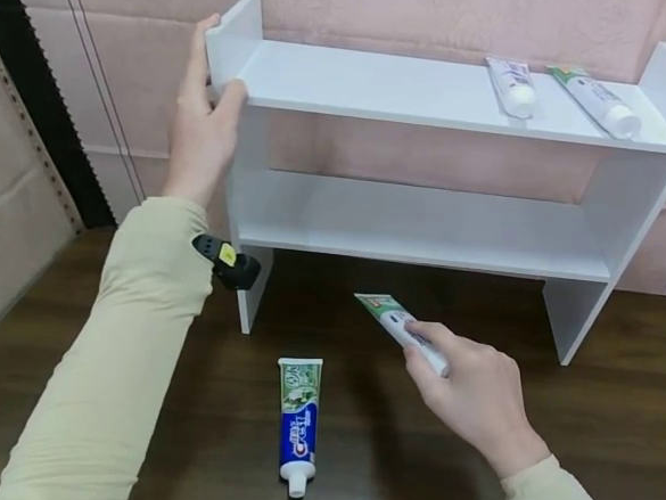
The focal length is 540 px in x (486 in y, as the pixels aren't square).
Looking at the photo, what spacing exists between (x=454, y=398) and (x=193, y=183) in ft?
0.877

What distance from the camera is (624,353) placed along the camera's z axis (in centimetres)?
68.5

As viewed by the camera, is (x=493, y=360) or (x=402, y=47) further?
(x=402, y=47)

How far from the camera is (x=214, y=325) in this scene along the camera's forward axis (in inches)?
27.82

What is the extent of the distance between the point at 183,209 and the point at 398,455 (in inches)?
14.27

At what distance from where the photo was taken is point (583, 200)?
67.1cm

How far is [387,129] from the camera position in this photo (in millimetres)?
659

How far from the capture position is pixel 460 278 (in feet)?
2.694

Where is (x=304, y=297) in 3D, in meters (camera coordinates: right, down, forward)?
(-0.039, 0.075, 0.779)

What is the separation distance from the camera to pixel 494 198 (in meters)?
0.651

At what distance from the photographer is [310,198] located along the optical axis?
623 millimetres

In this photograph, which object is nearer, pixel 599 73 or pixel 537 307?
pixel 599 73

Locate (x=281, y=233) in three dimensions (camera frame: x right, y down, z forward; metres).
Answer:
(-0.053, -0.019, 0.574)

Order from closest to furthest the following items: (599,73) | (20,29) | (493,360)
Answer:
(493,360), (599,73), (20,29)

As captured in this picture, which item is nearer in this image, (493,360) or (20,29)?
(493,360)

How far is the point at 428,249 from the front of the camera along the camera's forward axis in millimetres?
571

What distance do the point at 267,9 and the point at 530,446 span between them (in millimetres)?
525

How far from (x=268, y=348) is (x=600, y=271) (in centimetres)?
40.1

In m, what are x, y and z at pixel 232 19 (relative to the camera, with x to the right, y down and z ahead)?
(-0.082, -0.211, 0.464)

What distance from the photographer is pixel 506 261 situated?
1.863 ft

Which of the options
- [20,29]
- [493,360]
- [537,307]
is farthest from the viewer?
[537,307]

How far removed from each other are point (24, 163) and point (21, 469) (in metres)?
0.550

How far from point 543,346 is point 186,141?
524 millimetres
